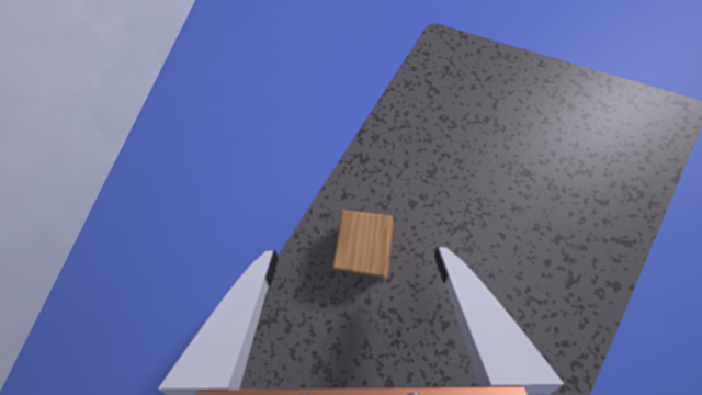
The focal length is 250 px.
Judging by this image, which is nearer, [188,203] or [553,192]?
[553,192]

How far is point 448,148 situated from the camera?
0.695 feet

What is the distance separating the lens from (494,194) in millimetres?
195

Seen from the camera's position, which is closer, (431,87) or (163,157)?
(431,87)

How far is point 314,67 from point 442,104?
0.447ft

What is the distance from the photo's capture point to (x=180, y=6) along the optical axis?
520 mm

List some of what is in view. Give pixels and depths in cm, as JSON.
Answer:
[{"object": "block", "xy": [364, 243], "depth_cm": 16.7}]

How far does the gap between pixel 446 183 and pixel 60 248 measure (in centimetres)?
60.2

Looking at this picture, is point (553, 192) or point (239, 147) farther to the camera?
point (239, 147)

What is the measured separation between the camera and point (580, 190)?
185mm

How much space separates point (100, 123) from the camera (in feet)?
1.417

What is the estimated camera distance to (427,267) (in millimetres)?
190

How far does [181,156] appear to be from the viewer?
0.262 m

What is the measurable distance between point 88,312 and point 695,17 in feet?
1.909

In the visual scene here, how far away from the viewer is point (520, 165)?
7.78 inches

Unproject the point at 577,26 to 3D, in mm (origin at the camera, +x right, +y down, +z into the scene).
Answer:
(199, -150, 221)

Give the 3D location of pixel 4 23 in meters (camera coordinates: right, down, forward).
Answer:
(-0.439, -0.220, 0.319)

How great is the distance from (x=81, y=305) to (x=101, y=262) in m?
0.040
